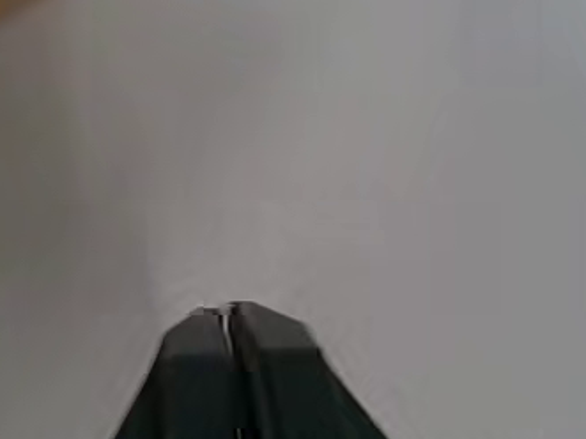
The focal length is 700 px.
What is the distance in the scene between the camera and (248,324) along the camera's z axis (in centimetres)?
8.0

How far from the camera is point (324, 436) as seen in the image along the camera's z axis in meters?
0.064

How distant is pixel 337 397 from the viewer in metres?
0.070

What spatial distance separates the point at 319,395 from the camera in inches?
2.70

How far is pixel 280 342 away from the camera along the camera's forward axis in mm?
74
